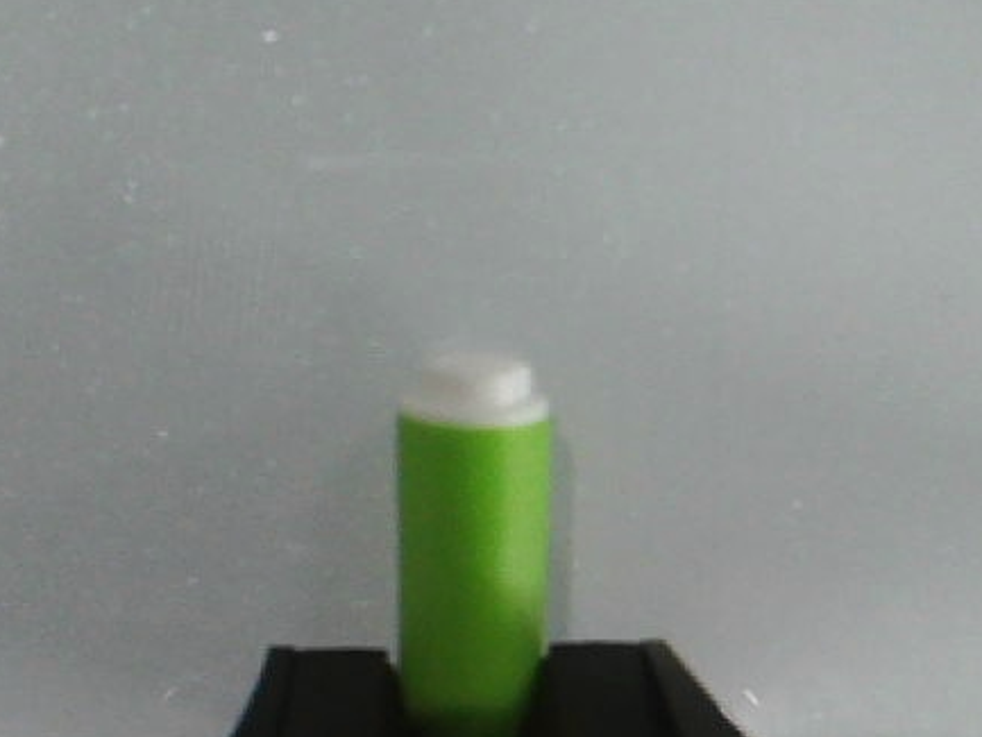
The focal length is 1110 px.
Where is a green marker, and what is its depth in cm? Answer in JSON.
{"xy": [475, 413], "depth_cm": 9.8}
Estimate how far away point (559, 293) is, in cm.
11.7
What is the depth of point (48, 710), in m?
0.127
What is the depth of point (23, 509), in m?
0.123
